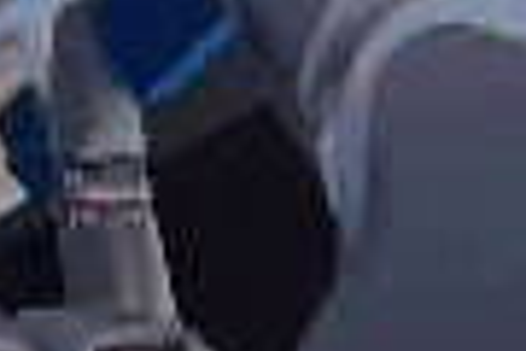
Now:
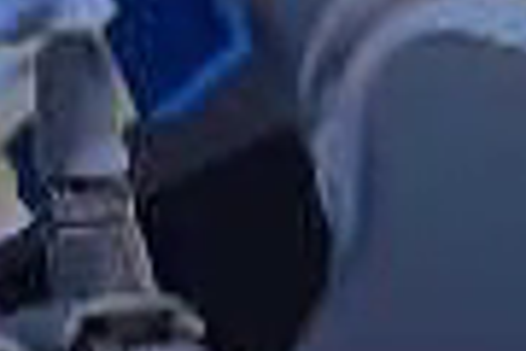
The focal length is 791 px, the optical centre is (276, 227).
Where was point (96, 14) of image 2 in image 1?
out of view
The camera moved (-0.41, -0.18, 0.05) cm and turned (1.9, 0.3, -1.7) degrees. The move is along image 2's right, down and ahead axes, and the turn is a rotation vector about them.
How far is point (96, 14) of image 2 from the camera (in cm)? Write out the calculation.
Same point in image 1: out of view, so can't triangulate
Depth ≈ 15.0 cm
